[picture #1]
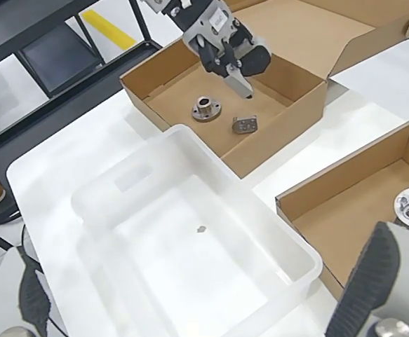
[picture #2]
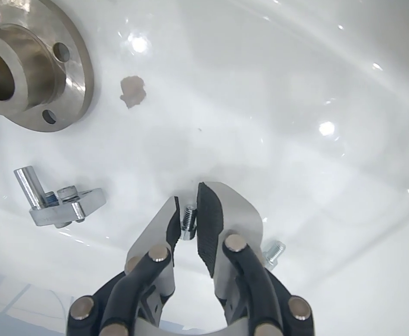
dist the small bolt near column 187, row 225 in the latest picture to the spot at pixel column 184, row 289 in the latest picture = 10 cm
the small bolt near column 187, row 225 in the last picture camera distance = 13 cm
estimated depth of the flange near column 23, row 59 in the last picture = 8 cm
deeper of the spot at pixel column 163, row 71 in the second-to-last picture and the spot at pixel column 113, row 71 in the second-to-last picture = the spot at pixel column 113, row 71 in the second-to-last picture
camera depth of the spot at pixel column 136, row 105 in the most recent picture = 11 cm
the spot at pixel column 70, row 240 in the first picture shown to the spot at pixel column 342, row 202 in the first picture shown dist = 42 cm
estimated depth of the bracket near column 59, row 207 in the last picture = 12 cm
